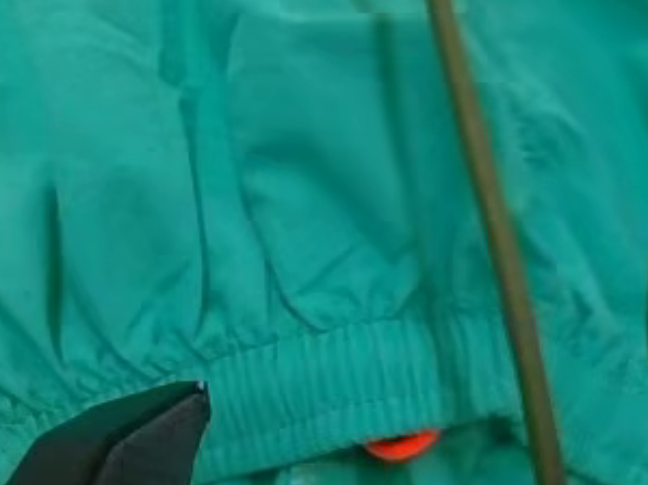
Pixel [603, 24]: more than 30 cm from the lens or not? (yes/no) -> no
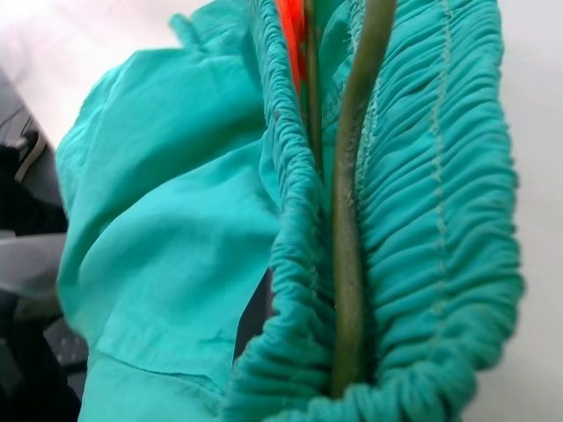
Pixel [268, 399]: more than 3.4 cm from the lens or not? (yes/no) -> yes
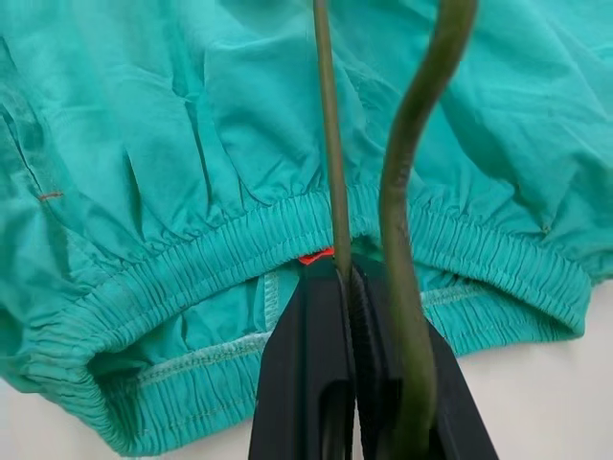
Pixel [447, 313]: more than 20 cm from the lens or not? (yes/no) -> no
